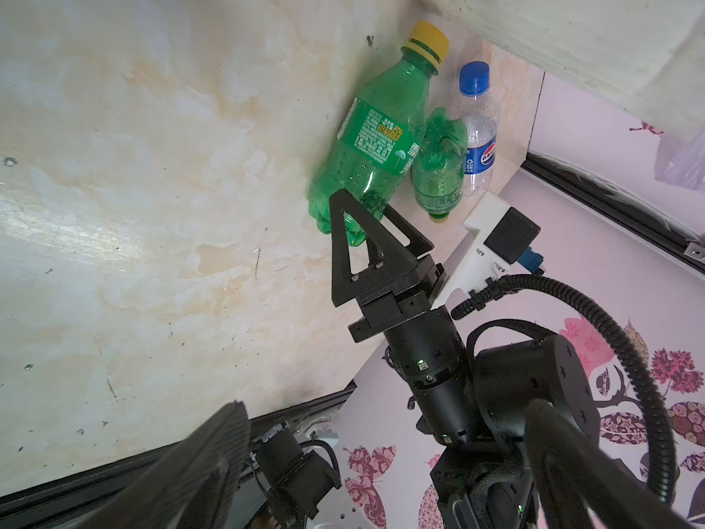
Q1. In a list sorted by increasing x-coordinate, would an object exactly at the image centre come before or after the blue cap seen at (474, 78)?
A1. Before

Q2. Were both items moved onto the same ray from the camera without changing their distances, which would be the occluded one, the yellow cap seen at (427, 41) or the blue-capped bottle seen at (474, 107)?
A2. The blue-capped bottle

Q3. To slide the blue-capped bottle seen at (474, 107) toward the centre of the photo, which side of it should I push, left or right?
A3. Right

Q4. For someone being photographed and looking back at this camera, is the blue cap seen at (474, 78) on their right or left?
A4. Left

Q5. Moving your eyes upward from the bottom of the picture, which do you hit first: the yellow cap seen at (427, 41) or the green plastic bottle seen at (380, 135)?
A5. The green plastic bottle

